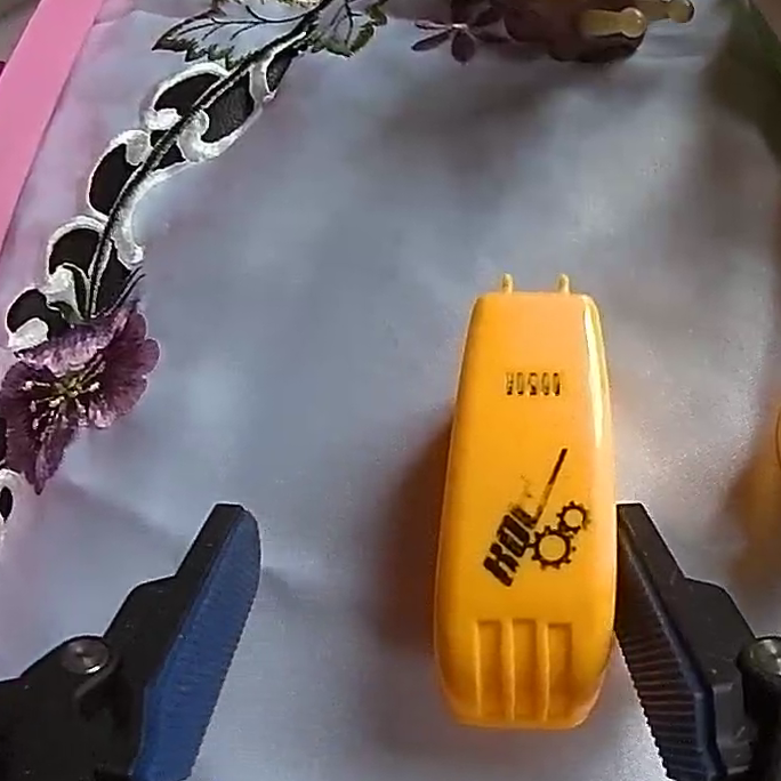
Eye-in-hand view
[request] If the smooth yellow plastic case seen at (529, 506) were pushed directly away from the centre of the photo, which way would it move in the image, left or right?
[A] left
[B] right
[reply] B
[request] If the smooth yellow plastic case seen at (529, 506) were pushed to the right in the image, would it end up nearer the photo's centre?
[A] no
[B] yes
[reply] A
